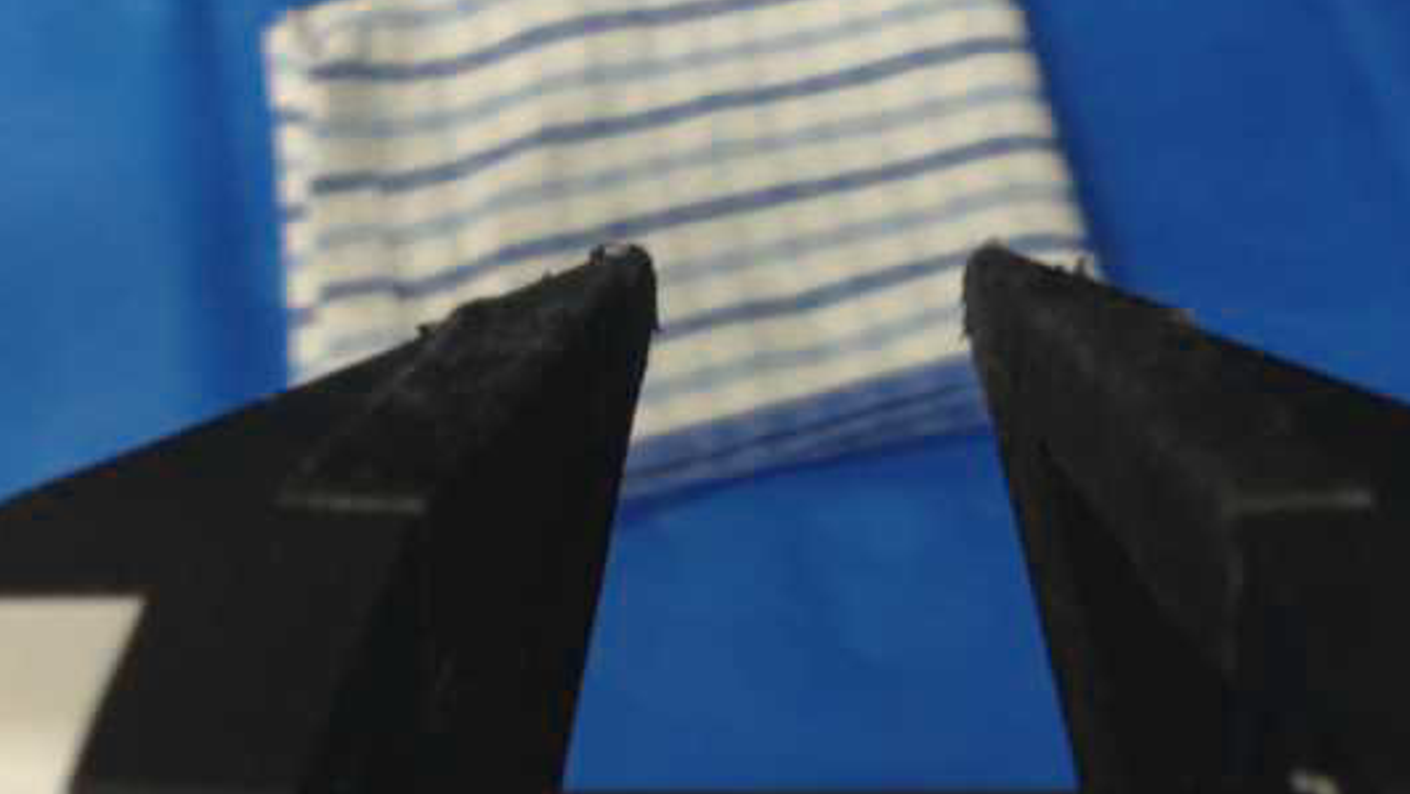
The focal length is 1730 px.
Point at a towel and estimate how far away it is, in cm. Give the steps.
Location: (787, 99)
Edge pixels: (289, 283), (1051, 130)
Apparent size = √((1051 − 289)² + (283 − 130)²) = 777 px
True size ≈ 18.2 cm
Depth = focal length × true size / apparent size = 1730 × 18.2 / 777 = 40.5 cm
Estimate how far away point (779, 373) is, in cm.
38.9
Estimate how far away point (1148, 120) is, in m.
0.417
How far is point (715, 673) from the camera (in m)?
0.366
